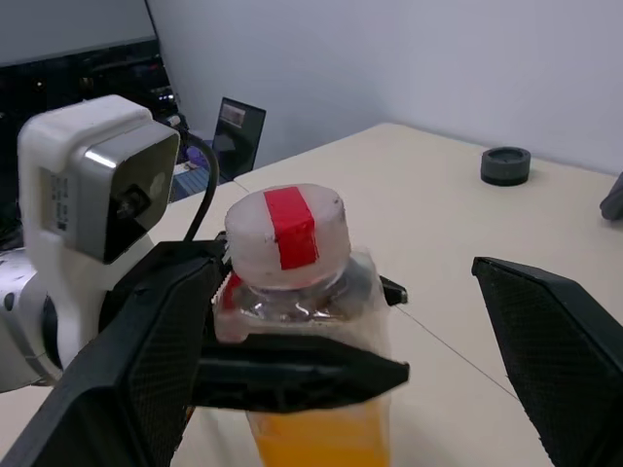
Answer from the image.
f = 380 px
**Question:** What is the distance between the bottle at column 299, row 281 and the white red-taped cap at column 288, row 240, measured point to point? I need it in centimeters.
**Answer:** 1.3 centimeters

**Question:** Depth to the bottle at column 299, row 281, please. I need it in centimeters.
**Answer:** 11.0 centimeters

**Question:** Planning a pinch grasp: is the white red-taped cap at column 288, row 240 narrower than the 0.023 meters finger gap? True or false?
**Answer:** false

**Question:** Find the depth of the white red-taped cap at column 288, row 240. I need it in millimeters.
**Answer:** 105 millimeters

